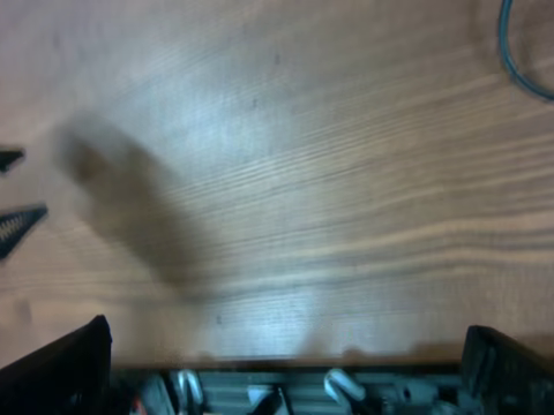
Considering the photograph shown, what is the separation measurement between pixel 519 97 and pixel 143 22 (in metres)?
0.372

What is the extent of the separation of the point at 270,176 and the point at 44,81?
0.354 meters

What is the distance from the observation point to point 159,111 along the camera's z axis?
42.2cm

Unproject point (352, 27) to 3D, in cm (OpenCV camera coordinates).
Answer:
(6.4, -15.1, 30.9)

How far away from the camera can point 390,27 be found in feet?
0.970

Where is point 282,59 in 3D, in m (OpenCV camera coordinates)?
(0.005, -0.137, 0.344)

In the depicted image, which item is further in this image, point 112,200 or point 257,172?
point 112,200

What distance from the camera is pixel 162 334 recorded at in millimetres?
504

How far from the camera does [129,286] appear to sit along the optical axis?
512 mm

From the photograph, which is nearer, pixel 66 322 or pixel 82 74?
pixel 82 74

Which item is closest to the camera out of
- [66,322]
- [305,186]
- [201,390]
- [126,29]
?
[305,186]

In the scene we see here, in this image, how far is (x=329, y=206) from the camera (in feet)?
1.159

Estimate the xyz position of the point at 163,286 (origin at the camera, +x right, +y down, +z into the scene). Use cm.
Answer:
(-14.4, 10.1, 48.2)

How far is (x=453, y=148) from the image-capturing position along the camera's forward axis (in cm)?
29.4

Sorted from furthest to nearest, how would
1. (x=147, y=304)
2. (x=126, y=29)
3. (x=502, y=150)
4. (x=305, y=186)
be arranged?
(x=147, y=304) > (x=126, y=29) > (x=305, y=186) > (x=502, y=150)

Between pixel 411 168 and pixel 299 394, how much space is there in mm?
265

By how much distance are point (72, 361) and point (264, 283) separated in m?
0.333

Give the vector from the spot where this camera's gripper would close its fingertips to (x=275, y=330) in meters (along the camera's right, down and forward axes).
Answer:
(-0.005, 0.102, 0.320)

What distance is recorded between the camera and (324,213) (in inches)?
14.07

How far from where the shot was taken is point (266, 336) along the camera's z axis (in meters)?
0.424

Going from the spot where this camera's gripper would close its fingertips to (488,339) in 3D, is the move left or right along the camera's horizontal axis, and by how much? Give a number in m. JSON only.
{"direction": "right", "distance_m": 0.046}

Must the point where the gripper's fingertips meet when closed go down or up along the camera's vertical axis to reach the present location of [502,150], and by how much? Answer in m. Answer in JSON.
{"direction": "up", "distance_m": 0.078}

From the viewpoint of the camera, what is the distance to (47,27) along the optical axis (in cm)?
47.9

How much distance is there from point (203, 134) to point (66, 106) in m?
0.221

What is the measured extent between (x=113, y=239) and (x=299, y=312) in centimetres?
27.4

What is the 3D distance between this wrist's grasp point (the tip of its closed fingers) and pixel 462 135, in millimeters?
257

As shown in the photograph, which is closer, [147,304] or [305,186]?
[305,186]
